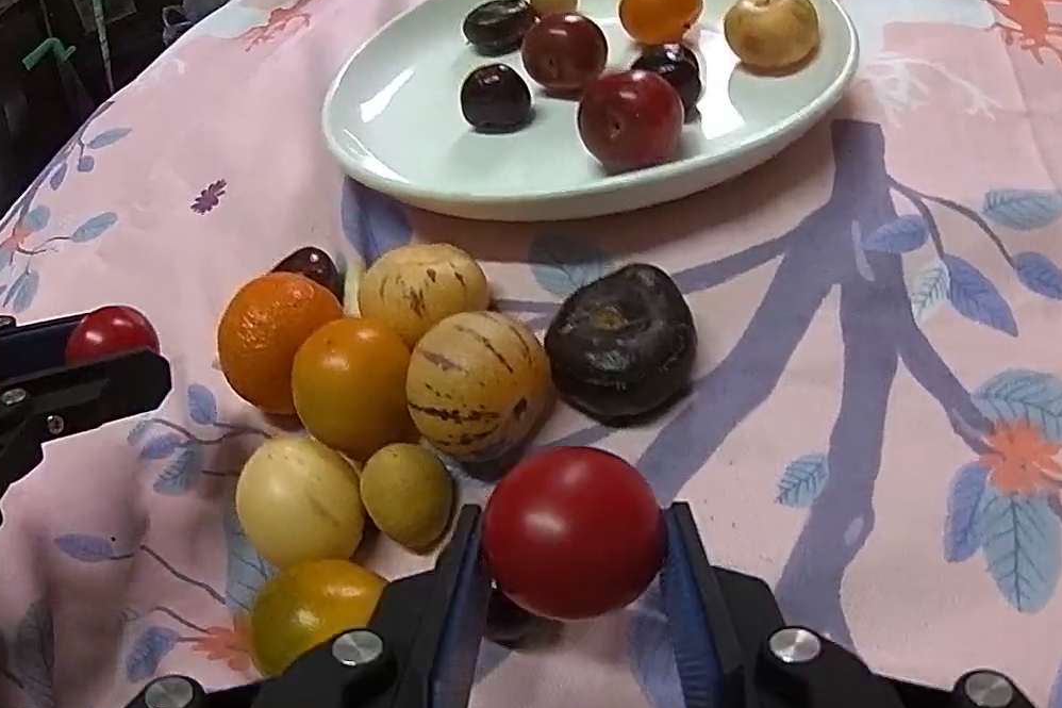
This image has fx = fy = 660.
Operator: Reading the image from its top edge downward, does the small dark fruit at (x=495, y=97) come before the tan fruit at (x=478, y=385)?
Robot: yes
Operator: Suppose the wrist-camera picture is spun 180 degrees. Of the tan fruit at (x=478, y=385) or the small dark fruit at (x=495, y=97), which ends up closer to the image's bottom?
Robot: the small dark fruit
